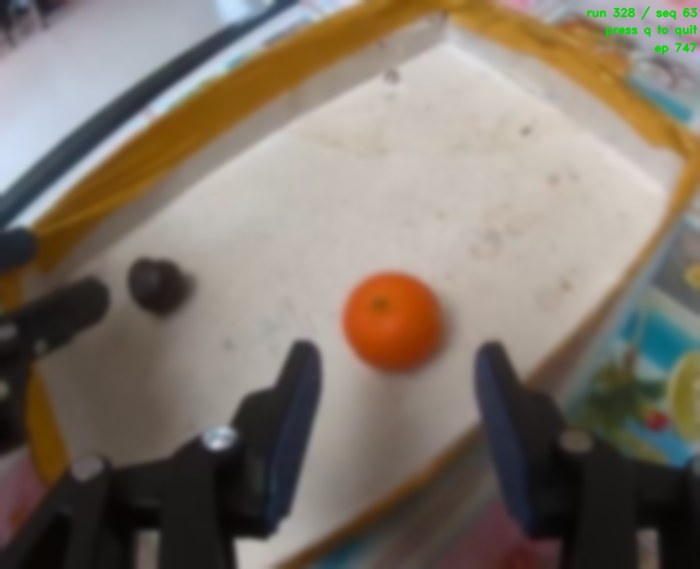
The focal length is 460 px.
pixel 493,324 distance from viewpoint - 17.3 centimeters
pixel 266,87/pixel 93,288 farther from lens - pixel 266,87
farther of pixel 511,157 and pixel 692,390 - pixel 511,157
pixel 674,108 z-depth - 21.5 centimeters
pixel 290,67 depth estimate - 21.8 centimeters
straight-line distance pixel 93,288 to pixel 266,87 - 13.5 centimeters
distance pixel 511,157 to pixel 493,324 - 9.0 centimeters
